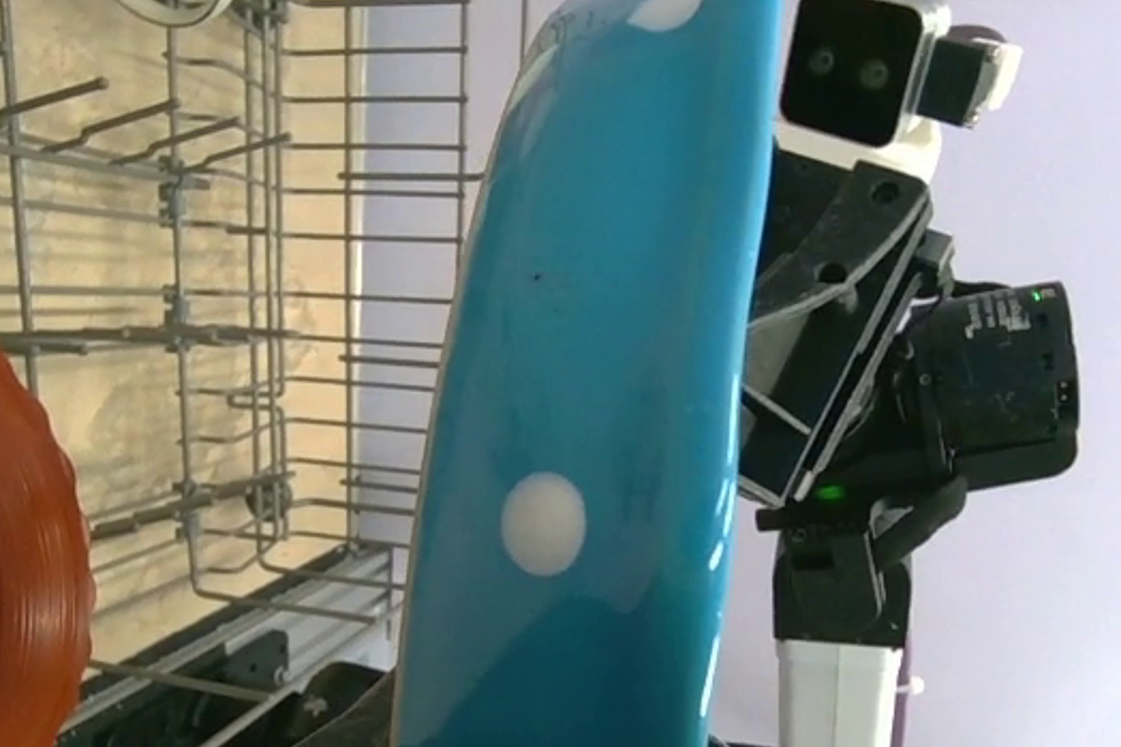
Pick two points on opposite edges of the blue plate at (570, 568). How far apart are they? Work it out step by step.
Physical span: about 2.8 cm
Edge pixels: (425, 471), (733, 510)
Span in the image = sqrt((733 - 425)^2 + (510 - 471)^2) = 310 px
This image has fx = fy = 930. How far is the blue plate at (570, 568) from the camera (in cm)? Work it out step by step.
Depth = focal length * physical span / span in the image = 930 * 2.8 / 310 = 8.4 cm
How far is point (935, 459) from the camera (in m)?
0.34
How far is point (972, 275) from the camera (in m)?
0.74
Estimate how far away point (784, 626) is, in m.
0.39
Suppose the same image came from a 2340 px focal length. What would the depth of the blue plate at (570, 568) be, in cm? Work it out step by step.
Depth = focal length * physical span / span in the image = 2340 * 2.8 / 310 = 21.1 cm
